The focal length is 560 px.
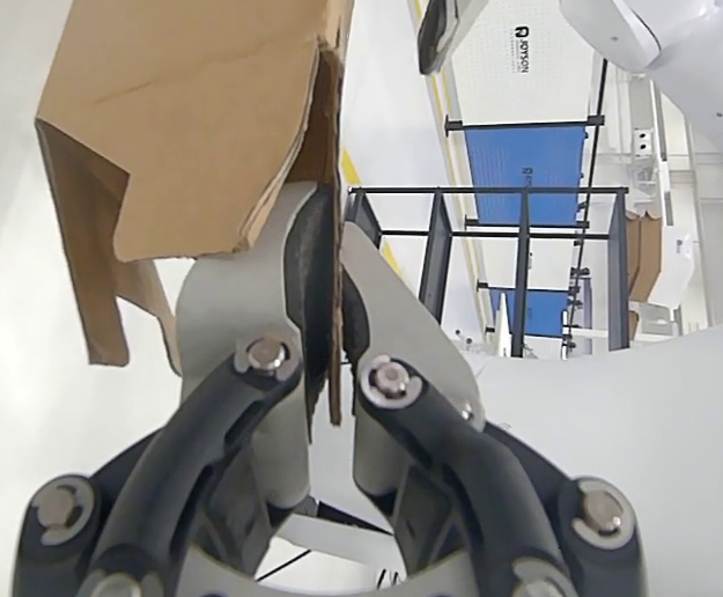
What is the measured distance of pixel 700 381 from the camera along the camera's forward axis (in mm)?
427

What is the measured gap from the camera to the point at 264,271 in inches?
3.99

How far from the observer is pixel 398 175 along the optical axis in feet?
9.942

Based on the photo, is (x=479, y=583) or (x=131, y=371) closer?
(x=479, y=583)

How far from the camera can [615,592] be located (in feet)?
0.226

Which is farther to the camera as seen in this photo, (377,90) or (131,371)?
(377,90)

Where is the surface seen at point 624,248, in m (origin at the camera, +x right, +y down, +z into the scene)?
(0.874, -0.167, 1.865)

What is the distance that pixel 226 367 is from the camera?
8.9 centimetres

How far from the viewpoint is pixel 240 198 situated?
10.2 centimetres

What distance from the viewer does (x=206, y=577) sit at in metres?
0.065

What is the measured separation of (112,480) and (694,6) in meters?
0.492

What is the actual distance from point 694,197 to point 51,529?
557.6 cm

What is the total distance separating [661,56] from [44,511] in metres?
0.512

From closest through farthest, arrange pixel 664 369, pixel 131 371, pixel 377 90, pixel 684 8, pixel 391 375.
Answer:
pixel 391 375 < pixel 131 371 < pixel 684 8 < pixel 664 369 < pixel 377 90

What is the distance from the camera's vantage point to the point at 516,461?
3.23 inches

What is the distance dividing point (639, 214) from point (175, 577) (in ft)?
7.108

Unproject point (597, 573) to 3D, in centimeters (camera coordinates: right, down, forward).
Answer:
(2.8, 3.3, 7.0)

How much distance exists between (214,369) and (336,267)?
3.4cm

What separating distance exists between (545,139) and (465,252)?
3.124 feet

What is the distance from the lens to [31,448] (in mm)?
258

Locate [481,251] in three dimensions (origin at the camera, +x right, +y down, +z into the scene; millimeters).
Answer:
(888, -348, 4142)

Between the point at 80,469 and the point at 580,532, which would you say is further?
the point at 80,469

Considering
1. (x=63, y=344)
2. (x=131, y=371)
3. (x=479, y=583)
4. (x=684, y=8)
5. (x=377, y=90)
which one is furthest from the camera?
(x=377, y=90)
